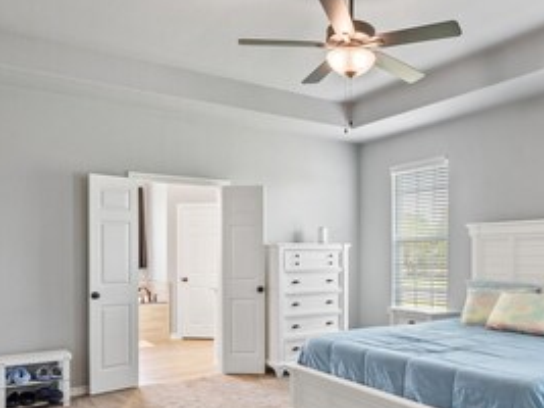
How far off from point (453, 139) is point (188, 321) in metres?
5.02

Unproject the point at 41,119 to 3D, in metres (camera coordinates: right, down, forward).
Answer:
(-1.93, -0.70, 5.24)

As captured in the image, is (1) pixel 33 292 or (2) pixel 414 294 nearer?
(1) pixel 33 292

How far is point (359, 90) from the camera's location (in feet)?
19.2

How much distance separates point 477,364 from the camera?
275 cm

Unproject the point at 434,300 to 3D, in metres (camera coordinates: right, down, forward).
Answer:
(1.75, 1.03, 5.69)

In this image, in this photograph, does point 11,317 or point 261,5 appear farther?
point 11,317

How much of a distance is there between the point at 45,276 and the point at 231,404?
1966mm

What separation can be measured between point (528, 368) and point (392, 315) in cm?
327

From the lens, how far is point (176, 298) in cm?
876

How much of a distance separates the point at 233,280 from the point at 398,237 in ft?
6.31

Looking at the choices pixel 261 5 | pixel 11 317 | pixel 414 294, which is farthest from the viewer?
pixel 414 294

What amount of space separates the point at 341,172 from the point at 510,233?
8.26ft

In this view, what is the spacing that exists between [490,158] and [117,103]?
138 inches

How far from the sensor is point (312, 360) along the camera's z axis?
3.74 metres

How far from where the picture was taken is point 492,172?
5073mm

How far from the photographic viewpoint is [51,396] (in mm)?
4800

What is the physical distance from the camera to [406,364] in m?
2.97

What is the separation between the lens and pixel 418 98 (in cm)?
526

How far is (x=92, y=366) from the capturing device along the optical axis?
508 centimetres

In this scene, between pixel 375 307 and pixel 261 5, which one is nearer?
pixel 261 5

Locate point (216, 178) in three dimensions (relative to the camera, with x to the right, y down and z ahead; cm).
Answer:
(-53, -24, 601)

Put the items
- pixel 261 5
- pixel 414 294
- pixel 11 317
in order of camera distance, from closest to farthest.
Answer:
pixel 261 5 → pixel 11 317 → pixel 414 294
